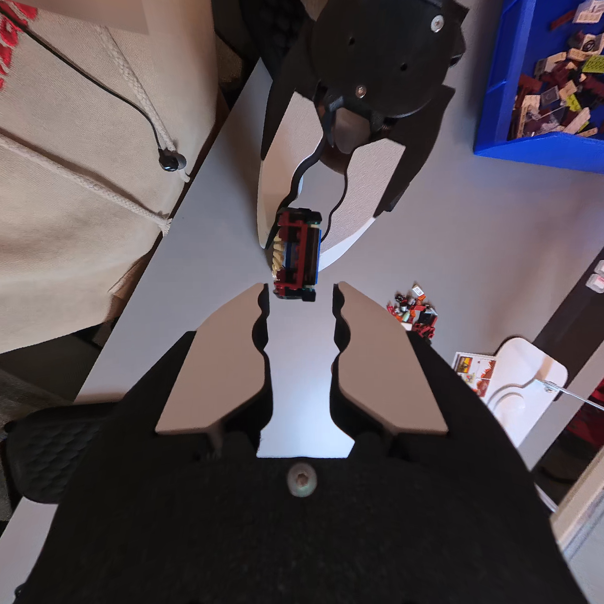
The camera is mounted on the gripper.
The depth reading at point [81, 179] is 162 mm.
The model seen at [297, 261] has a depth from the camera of 144 mm.
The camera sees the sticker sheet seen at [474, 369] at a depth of 411 mm.
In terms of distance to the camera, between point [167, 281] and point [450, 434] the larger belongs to point [167, 281].
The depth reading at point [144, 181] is 211 mm.
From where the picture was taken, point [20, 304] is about 195 mm away.
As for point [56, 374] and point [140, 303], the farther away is point [56, 374].
